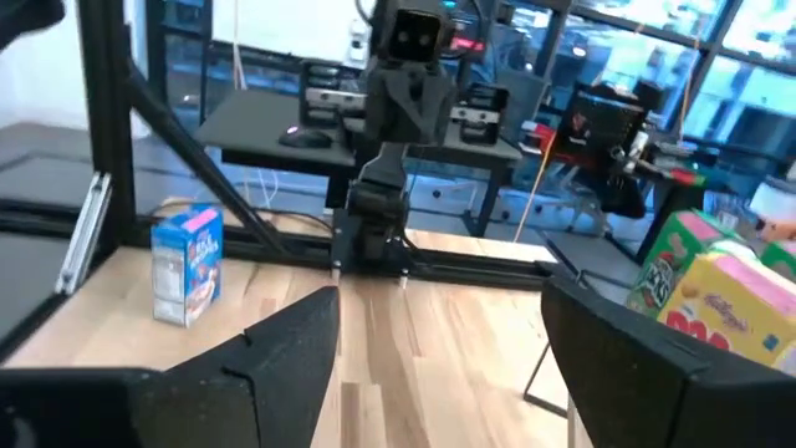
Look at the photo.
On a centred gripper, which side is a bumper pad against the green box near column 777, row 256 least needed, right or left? Left
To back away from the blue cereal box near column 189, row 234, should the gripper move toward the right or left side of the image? Right
